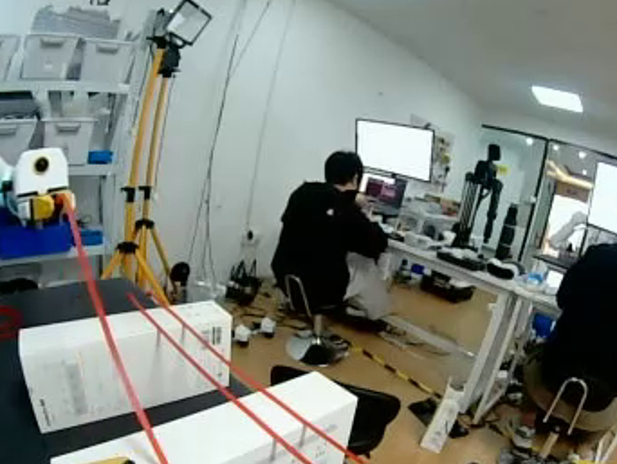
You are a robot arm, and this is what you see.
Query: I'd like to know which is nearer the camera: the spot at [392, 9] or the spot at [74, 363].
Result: the spot at [74, 363]
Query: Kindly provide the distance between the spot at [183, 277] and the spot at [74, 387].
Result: 1.85 m
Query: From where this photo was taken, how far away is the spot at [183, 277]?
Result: 2.14 m
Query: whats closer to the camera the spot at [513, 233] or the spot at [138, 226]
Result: the spot at [138, 226]
